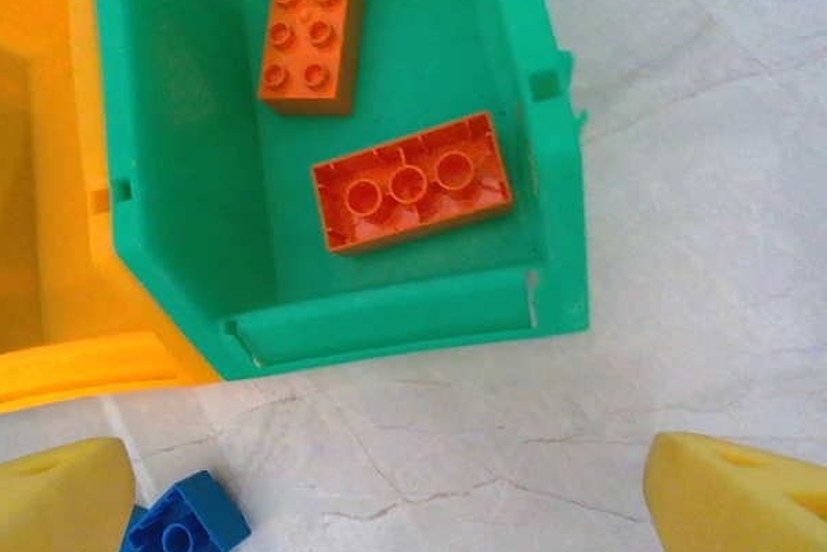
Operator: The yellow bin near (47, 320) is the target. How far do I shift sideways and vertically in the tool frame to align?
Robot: Left by 6.0 inches / down by 2.4 inches
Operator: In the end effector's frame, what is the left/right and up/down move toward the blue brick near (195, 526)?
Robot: Left by 2.7 inches / down by 4.1 inches
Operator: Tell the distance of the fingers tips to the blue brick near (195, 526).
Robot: 5.6 inches
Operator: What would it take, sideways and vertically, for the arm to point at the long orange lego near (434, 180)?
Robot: Right by 0.7 inches / up by 0.6 inches
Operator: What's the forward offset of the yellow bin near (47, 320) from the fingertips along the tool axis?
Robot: 5.5 inches
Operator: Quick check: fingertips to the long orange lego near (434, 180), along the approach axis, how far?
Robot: 4.4 inches
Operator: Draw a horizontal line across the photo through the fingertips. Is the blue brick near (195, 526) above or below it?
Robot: Below
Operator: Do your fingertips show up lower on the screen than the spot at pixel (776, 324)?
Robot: Yes
